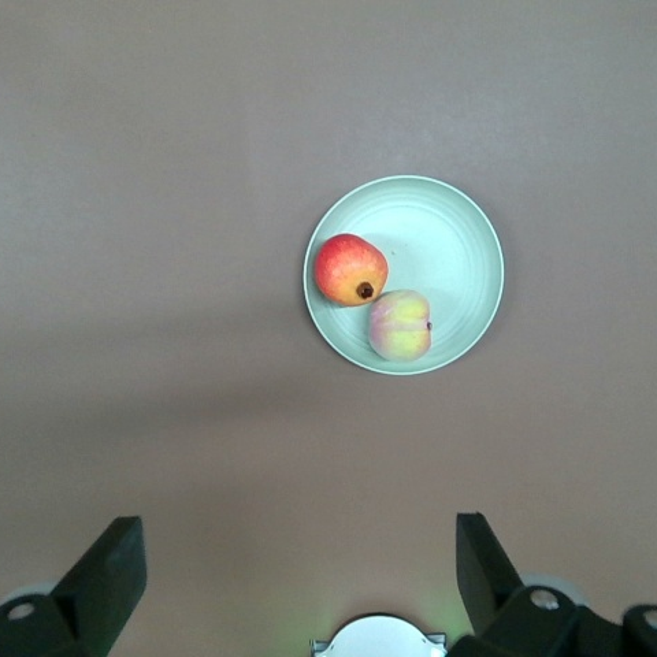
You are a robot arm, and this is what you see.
the red fruit at 349,266 left/right of gripper: right
the red fruit at 349,266 up/down from approach axis (gripper frame): up by 8.1 centimeters
fingertip approach distance the red fruit at 349,266: 38.2 centimeters
